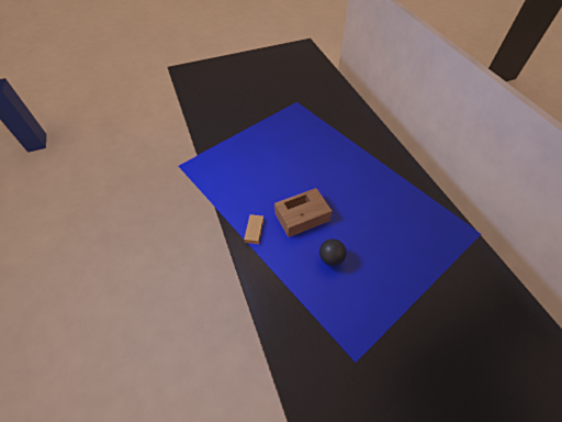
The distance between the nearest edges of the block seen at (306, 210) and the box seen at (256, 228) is 31 mm.
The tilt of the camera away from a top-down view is 36 deg.
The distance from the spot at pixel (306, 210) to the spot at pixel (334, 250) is 121 mm.
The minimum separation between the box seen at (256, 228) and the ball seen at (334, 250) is 134 mm.
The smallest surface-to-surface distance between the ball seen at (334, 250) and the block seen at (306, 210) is 59 mm.
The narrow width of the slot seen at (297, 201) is 22 mm.
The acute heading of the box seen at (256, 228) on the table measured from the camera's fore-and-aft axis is 8 deg.
